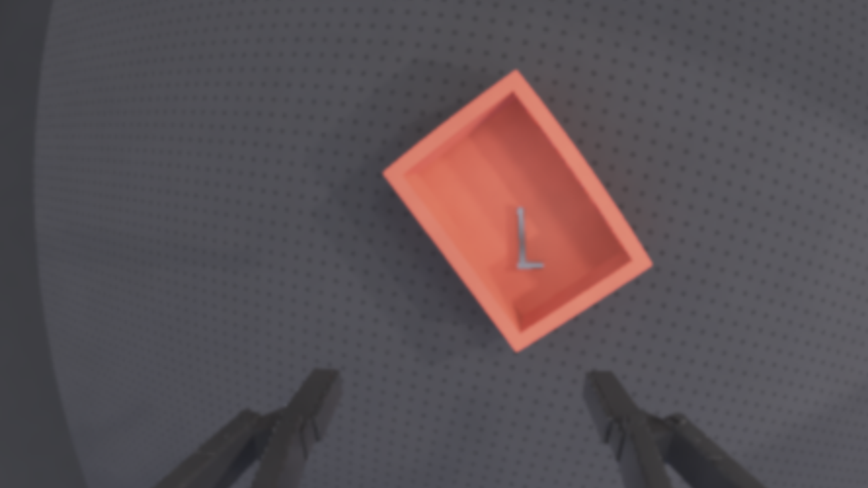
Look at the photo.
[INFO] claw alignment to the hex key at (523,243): Right: 34 millimeters and up: 30 millimeters.
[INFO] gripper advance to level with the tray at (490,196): 112 millimeters.
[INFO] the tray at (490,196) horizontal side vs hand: Right.
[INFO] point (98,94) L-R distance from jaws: Left: 309 millimeters.
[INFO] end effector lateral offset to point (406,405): Left: 39 millimeters.
